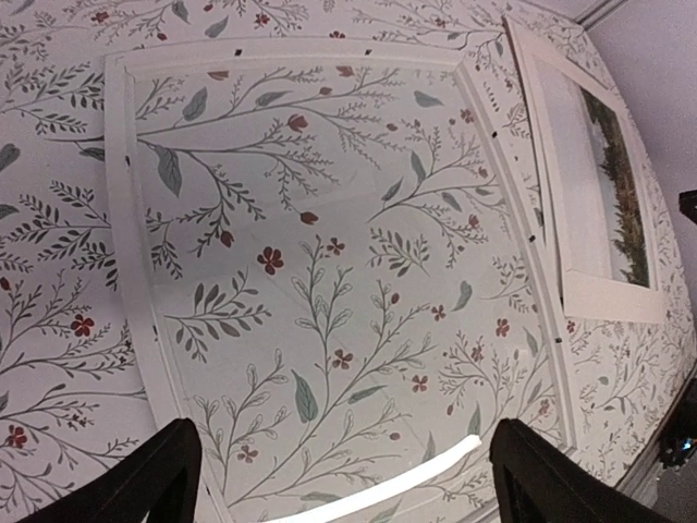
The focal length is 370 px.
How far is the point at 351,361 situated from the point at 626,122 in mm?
644

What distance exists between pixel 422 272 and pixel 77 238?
0.239m

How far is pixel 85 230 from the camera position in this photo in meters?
0.193

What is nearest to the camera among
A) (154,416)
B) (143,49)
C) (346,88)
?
(154,416)

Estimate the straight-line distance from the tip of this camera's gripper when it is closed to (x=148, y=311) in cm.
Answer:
14.6

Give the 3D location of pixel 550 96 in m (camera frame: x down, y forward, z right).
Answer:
(-0.207, 0.402, 0.267)

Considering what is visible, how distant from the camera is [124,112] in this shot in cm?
20.0

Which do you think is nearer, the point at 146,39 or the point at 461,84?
the point at 146,39

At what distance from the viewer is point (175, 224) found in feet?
0.708

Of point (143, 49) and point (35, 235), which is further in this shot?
point (143, 49)

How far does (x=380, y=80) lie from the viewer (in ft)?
0.985

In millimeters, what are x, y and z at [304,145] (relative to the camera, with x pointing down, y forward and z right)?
(-80, 260, -30)

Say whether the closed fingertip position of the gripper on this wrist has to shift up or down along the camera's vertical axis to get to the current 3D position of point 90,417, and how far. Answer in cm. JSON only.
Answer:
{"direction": "down", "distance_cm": 4.5}

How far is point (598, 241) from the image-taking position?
0.374 metres

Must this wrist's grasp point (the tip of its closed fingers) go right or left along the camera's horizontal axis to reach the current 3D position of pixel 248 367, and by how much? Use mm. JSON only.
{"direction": "left", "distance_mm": 59}

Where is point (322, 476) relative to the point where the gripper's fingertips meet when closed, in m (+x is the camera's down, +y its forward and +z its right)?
(0.092, 0.120, -0.015)

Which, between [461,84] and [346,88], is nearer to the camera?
[346,88]

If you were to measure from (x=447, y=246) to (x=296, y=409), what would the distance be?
16.6 centimetres

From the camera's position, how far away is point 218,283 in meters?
0.218

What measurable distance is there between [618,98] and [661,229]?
25.1 cm

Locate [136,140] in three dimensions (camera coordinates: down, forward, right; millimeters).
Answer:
(-77, 211, -138)

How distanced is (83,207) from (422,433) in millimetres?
278

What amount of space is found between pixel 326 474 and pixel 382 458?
0.137ft

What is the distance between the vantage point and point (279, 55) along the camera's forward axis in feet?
0.880

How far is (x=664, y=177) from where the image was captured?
0.512 m

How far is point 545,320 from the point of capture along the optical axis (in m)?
0.304

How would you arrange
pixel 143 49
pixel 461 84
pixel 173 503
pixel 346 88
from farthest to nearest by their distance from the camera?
1. pixel 461 84
2. pixel 346 88
3. pixel 143 49
4. pixel 173 503
